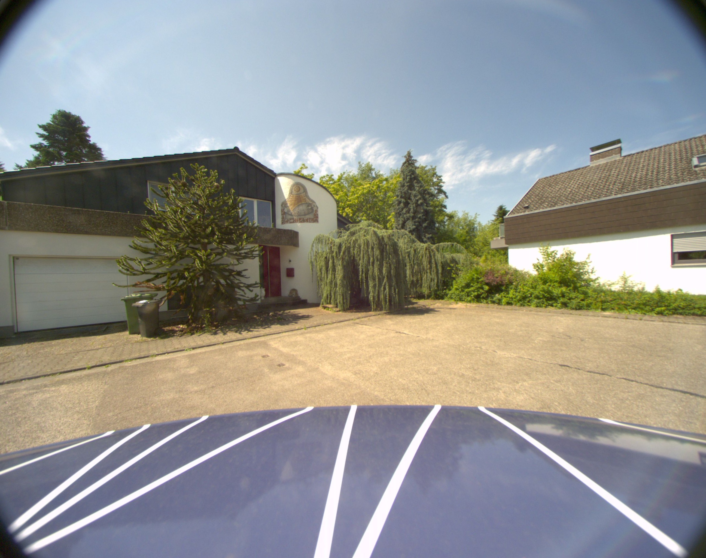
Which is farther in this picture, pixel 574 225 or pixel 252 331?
pixel 574 225

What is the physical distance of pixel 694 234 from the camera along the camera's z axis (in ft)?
27.8

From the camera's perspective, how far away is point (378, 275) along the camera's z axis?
887 centimetres

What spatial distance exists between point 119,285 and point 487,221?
6490 cm

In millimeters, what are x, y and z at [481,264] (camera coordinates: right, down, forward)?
(6530, -907, 12710)

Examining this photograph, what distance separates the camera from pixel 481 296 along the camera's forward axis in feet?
35.4

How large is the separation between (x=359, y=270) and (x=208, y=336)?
5.07 m

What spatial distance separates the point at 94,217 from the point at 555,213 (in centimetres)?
1737

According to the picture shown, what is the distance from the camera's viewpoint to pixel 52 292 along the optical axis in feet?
23.4

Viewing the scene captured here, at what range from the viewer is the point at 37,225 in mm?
6779

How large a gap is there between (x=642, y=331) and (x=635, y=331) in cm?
12

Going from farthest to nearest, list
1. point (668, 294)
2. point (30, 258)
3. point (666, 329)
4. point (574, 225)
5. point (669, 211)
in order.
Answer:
1. point (574, 225)
2. point (669, 211)
3. point (668, 294)
4. point (30, 258)
5. point (666, 329)

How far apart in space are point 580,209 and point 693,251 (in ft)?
11.6

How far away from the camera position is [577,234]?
35.1 feet

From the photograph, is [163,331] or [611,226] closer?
[163,331]

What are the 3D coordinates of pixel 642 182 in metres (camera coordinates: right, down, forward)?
(11.48, -3.94, 9.86)

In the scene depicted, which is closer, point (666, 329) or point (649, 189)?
point (666, 329)

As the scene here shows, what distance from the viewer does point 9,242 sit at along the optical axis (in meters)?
6.57

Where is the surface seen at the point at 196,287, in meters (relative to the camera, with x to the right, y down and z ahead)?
(-5.05, 0.19, 7.92)

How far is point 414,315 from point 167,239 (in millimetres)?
8742

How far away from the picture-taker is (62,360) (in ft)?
17.1

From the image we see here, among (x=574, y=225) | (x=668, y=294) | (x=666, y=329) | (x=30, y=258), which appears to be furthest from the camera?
(x=574, y=225)

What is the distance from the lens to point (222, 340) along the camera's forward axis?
6506mm
